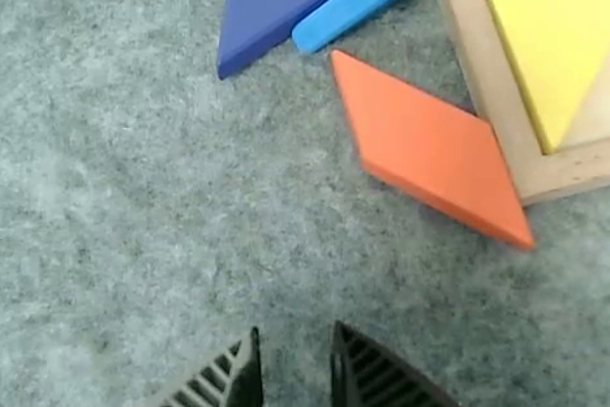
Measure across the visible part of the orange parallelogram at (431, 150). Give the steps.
Actual size ≈ 2.7 cm
Endpoints: (410, 194), (454, 106)
Apparent size = √((454 − 410)² + (194 − 106)²) = 98 px
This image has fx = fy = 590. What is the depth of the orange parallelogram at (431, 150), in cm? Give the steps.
Distance from the camera = focal length × actual size ÷ apparent size = 590 × 2.7 ÷ 98 = 16.3 cm
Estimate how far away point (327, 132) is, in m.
0.168
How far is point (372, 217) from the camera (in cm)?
16.0
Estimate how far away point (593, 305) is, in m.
0.151
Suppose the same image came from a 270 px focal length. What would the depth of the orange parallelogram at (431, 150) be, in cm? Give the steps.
Distance from the camera = focal length × actual size ÷ apparent size = 270 × 2.7 ÷ 98 = 7.4 cm
